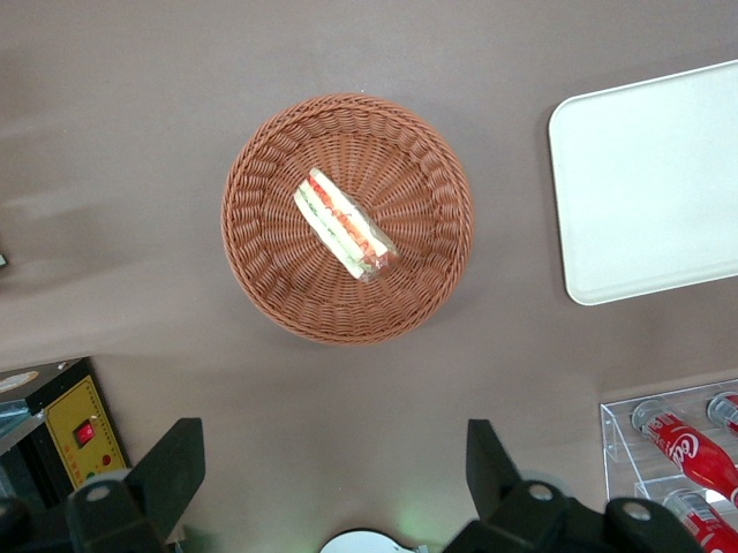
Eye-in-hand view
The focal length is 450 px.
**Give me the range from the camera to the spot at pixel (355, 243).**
The depth is 47 cm.

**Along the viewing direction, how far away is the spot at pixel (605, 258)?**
Somewhere near 59 cm.

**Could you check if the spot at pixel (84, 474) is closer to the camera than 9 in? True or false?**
False.

